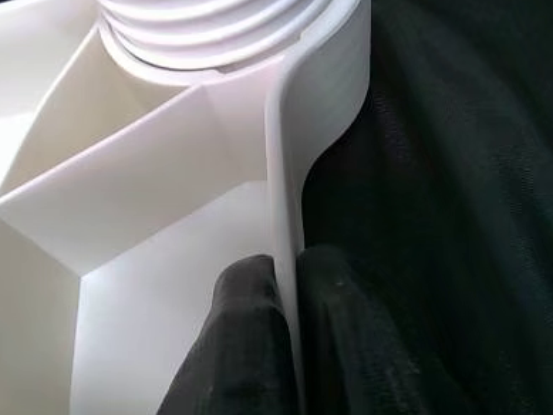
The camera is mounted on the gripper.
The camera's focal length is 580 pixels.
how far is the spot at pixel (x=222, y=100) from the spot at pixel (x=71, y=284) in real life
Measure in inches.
roughly 2.5in
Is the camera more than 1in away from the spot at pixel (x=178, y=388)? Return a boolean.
True
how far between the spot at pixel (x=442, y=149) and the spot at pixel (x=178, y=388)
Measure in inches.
I'd say 3.5in.
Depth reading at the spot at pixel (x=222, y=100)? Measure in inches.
4.6in from the camera.
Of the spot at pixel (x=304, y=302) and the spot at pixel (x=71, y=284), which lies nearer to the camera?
The spot at pixel (x=304, y=302) is closer to the camera.
